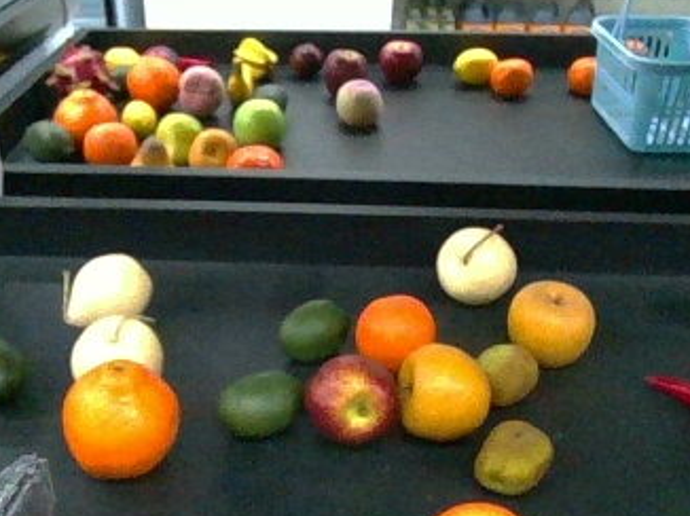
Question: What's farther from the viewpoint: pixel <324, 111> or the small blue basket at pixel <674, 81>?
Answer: pixel <324, 111>

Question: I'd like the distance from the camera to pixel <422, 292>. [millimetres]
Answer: 973

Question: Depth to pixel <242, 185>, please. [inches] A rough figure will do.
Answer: 44

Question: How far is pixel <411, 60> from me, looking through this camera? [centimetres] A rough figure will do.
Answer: 170

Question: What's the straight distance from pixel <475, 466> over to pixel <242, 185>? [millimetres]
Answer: 563

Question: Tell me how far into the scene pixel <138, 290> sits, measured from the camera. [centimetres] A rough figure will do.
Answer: 89

